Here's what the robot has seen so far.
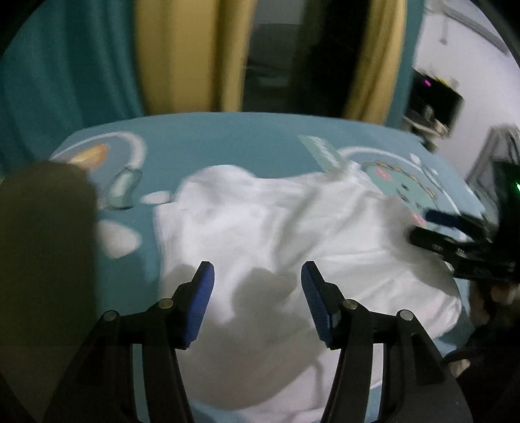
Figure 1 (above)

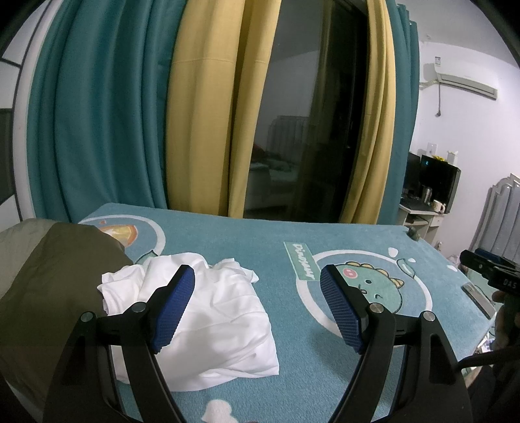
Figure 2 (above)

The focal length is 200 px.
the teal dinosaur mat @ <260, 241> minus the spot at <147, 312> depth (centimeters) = 45
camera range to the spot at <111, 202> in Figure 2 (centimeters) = 55
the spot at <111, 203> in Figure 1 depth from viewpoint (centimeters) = 21
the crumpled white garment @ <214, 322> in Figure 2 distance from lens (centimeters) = 21
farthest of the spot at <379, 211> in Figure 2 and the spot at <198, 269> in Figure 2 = spot at <379, 211> in Figure 2
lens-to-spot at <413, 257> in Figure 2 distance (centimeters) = 49
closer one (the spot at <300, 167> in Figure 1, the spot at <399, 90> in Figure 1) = spot at <300, 167> in Figure 1
